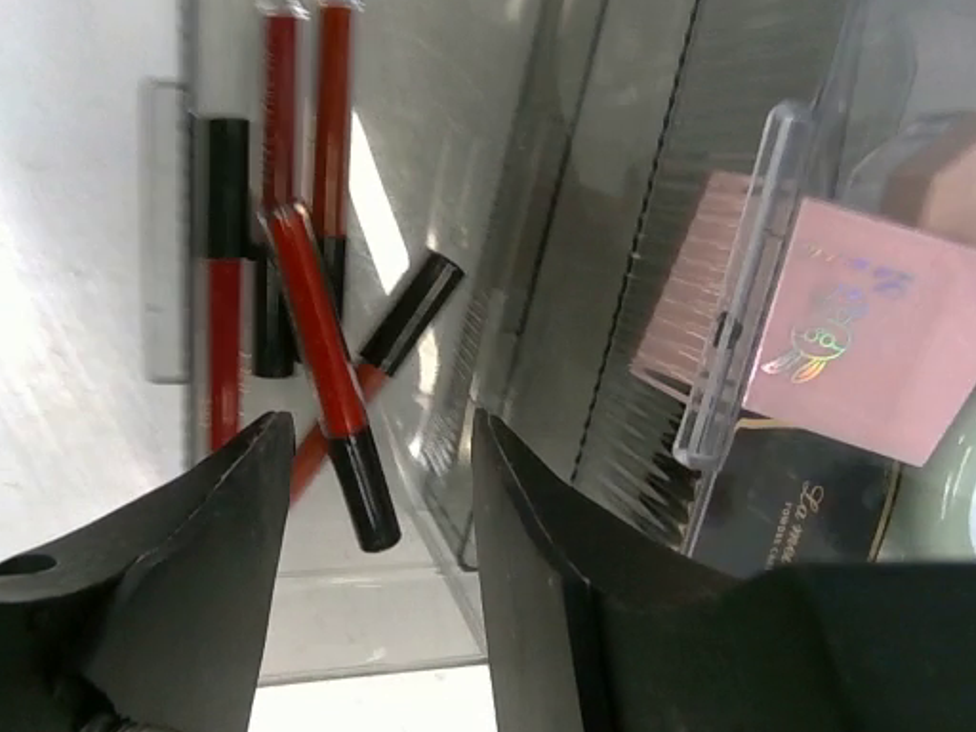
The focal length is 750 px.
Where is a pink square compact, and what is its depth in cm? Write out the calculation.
Position in the image: (893, 315)
Endpoints: (852, 443), (919, 233)
Size in the image = √((919 − 852)² + (443 − 233)²) = 220 px
Real size ≈ 5.1 cm
Depth = focal length × real size / size in the image = 750 × 5.1 / 220 = 17.4 cm
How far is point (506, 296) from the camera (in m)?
0.276
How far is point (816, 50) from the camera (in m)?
0.151
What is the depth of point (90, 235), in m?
0.260
